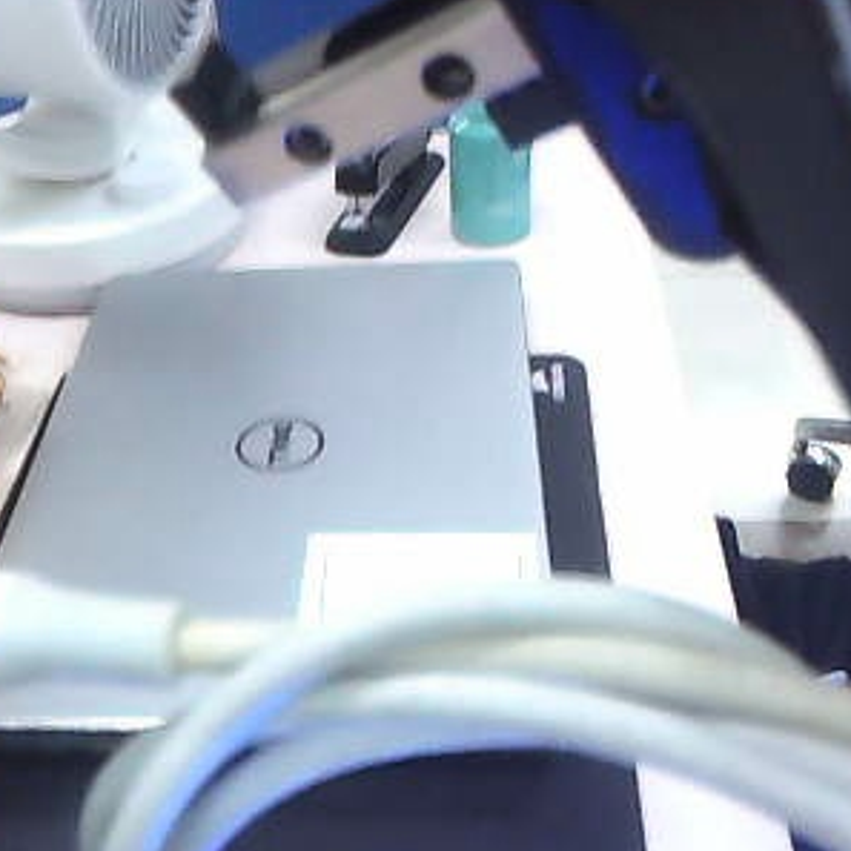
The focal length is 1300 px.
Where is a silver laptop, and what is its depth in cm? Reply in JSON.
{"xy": [244, 411], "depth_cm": 60.7}
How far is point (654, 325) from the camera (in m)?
0.663
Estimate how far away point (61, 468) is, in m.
0.588
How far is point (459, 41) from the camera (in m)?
0.152
